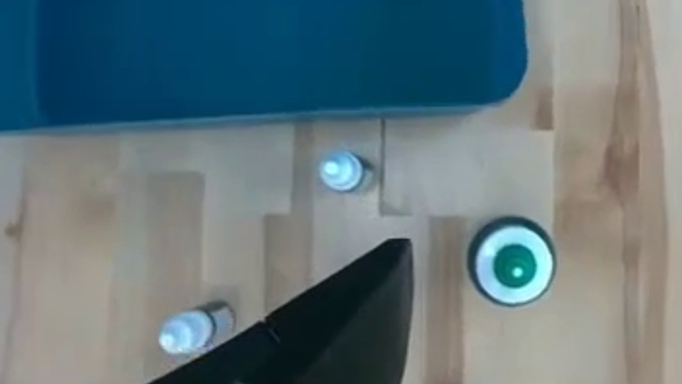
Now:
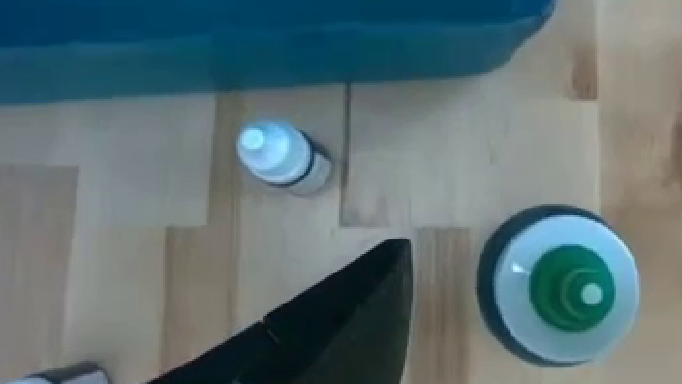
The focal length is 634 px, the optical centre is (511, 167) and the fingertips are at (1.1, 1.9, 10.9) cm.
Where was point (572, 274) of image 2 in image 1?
[513, 260]
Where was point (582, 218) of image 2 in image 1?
[525, 231]
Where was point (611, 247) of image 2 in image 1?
[538, 246]
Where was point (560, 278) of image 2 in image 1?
[507, 262]
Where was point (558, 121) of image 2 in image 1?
[526, 144]
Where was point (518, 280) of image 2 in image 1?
[487, 260]
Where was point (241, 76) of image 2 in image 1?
[316, 120]
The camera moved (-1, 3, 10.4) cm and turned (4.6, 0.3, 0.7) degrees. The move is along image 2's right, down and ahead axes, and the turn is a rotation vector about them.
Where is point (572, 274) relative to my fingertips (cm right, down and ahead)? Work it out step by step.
In image 1: (513, 260)
Lens distortion: small
Without the rotation = (513, 260) rotated by (-4.6, -0.3, -0.7) degrees = (511, 313)
Parallax in x = 511 - 572 = -61 px
Pixels from centre = 511 - 511 = 0 px
Depth = (focal length * move right - pixels from centre * move ahead) / parallax = (634 * (-1) - 0 * 10.4) / (-61) = (-634 - 0) / (-61) = -634 / (-61) = 10.4 cm
Right of the camera = (x - centre x) * depth / focal length = (572 - 511) * 10.4 / 634 = 1.0 cm
Down from the camera = (y - centre y) * depth / focal length = (274 - 167) * 10.4 / 634 = 1.8 cm
Offset = (right, down, depth) - fingertips = (1.0, 1.8, 10.4) - (1.1, 1.9, 10.9) = (-0.1, -0.1, -0.5) cm
Would the fingertips close on that exact spot? yes
